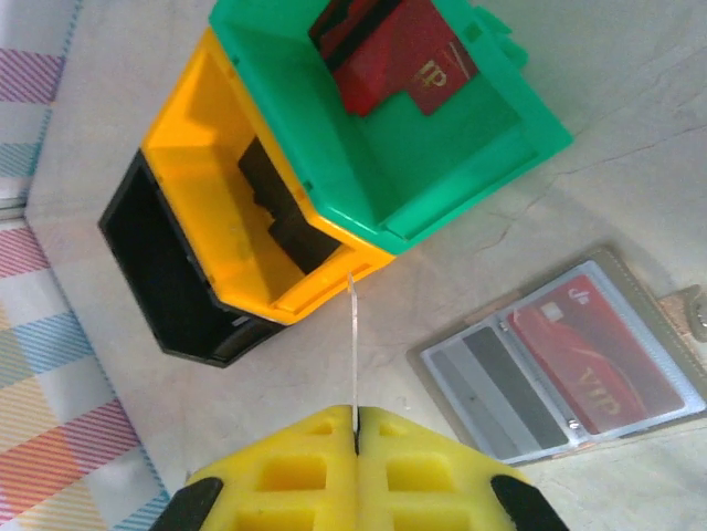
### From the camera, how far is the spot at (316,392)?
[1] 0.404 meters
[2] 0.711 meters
[1] 0.404 meters

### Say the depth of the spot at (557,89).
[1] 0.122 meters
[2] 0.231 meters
[2] 0.231 meters

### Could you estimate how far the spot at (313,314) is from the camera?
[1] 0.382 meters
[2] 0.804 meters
[1] 0.382 meters

